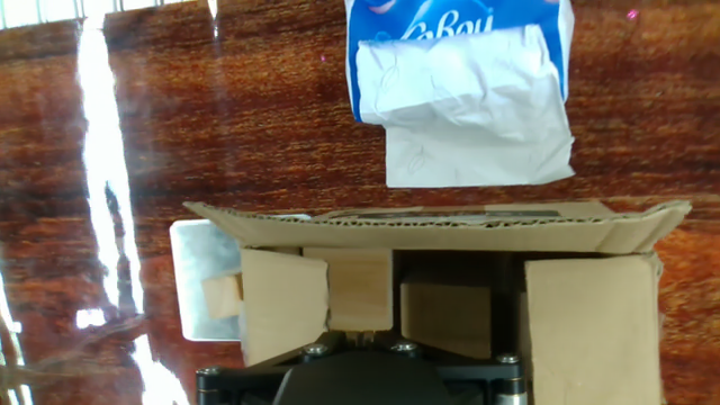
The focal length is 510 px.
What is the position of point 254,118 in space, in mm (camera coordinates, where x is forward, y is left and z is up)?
(424, 92, 76)

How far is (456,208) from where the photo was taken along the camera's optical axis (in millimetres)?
394

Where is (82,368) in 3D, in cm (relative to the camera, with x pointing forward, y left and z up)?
(50.2, 27.8, -15.6)

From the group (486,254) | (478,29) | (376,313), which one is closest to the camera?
(478,29)

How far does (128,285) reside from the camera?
476 millimetres

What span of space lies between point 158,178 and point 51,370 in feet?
0.78

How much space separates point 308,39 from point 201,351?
291 millimetres

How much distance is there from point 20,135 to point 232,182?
0.730 feet

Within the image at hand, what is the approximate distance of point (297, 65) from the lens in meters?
0.41

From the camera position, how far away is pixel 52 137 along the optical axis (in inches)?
18.68

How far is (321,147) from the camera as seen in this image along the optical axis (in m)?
0.41

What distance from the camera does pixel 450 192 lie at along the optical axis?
39.3 cm

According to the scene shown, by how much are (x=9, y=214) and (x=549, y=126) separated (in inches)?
19.71

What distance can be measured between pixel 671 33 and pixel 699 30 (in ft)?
0.06

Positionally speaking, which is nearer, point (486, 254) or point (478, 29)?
point (478, 29)

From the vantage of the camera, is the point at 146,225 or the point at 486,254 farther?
the point at 146,225

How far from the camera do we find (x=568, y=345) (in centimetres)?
24.0

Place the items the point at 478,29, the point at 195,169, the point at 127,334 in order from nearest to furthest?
the point at 478,29
the point at 195,169
the point at 127,334

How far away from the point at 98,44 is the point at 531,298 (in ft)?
1.38

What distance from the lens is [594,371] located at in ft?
0.79

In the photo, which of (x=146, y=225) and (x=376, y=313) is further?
(x=146, y=225)

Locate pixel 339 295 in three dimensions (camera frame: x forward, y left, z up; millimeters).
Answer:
(351, 18, -59)

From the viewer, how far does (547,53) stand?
316mm
